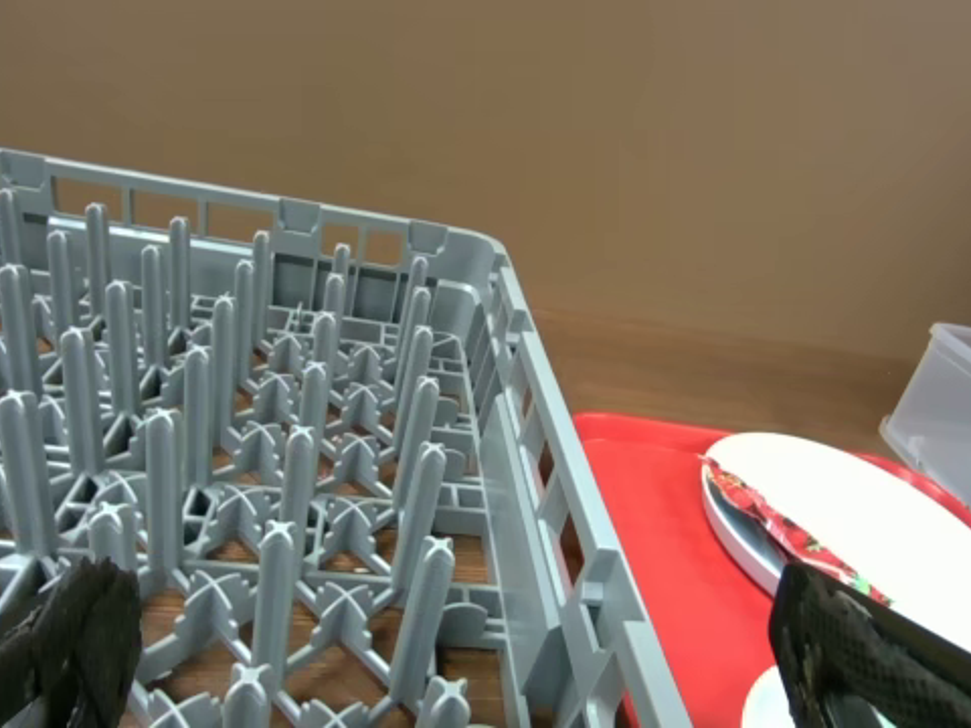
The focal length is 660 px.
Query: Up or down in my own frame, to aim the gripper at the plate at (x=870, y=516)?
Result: Down.
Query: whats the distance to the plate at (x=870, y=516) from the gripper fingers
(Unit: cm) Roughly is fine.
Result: 45 cm.
